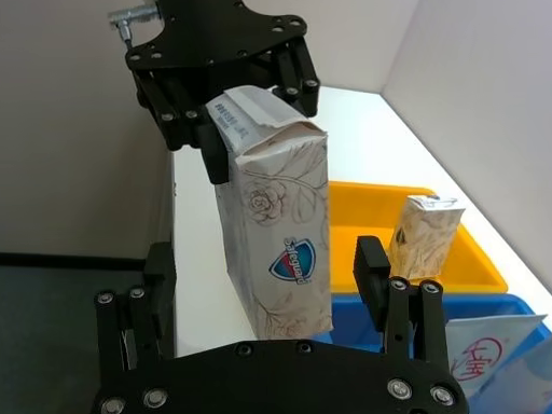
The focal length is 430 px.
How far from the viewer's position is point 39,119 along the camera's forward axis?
0.980m

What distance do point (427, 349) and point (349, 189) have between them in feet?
1.341

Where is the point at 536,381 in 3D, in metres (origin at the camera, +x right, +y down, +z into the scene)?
(0.186, 0.125, 0.314)

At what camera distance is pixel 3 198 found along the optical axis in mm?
1108

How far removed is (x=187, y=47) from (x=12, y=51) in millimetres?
901

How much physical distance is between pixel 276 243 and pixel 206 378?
0.061 m

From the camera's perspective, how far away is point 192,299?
0.445 m

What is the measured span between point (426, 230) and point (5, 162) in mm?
1036

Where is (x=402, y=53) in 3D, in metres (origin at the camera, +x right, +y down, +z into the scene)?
(0.284, -0.346, 0.964)

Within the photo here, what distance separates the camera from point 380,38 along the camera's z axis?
951mm

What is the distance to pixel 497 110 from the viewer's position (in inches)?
27.64

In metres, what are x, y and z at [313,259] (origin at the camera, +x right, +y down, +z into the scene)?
(0.014, 0.021, 0.168)

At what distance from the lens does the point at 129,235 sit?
1.256m

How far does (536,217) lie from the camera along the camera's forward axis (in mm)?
634

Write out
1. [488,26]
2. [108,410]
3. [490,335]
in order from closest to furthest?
[108,410] < [490,335] < [488,26]

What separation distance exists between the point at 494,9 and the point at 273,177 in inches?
29.19

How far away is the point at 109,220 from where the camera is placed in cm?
120.8

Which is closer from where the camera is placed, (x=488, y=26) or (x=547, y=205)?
(x=547, y=205)

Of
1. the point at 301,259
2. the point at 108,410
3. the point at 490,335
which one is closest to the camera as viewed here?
the point at 108,410

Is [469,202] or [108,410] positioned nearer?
[108,410]

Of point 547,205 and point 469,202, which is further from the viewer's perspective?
point 469,202

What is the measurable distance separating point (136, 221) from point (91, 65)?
0.473 metres

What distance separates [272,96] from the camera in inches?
6.53
